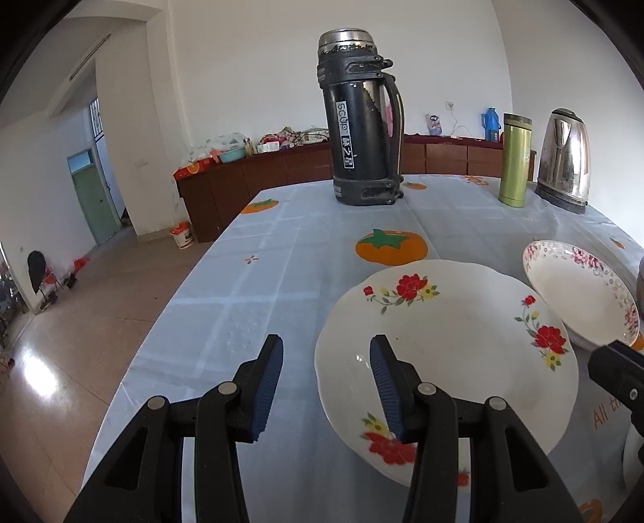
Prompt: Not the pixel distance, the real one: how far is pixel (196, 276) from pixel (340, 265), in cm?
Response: 19.8 cm.

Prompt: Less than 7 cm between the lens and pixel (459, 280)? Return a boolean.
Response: False

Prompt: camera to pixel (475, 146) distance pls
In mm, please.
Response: 1646 mm.

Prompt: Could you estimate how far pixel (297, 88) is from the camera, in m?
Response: 1.864 m.

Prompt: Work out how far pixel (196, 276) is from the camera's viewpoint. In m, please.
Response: 0.310 m.

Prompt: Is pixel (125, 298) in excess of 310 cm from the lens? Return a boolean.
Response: False

